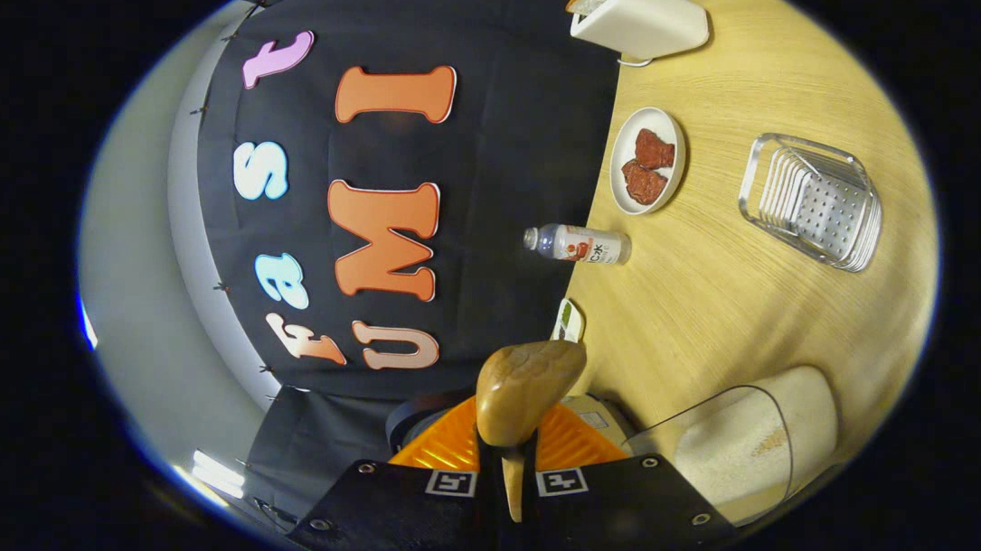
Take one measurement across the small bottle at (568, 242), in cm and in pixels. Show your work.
Real size ≈ 19.2 cm
Edge pixels: (522, 239), (631, 248)
Apparent size = sqrt((631 - 522)^2 + (248 - 239)^2) = 109 px
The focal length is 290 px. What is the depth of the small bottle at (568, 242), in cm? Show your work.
Distance from the camera = focal length * real size / apparent size = 290 * 19.2 / 109 = 51.1 cm
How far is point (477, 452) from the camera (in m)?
0.08
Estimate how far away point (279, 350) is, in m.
0.87
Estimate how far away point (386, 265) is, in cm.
74.8
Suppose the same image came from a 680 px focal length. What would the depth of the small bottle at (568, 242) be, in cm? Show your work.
Distance from the camera = focal length * real size / apparent size = 680 * 19.2 / 109 = 119.8 cm
